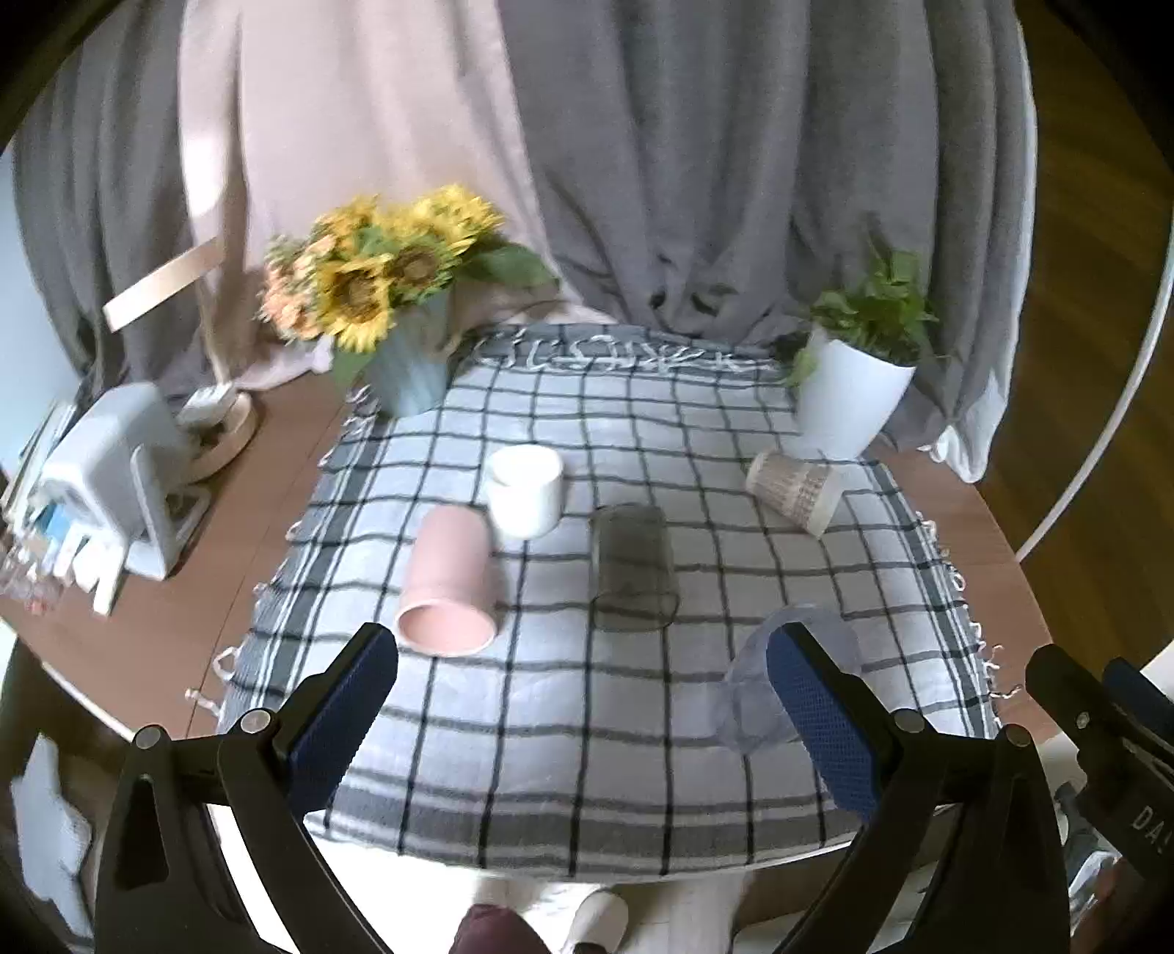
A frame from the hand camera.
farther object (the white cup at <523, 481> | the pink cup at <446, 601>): white cup
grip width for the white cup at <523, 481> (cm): 6
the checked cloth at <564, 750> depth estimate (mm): 282
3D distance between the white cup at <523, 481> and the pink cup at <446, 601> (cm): 14
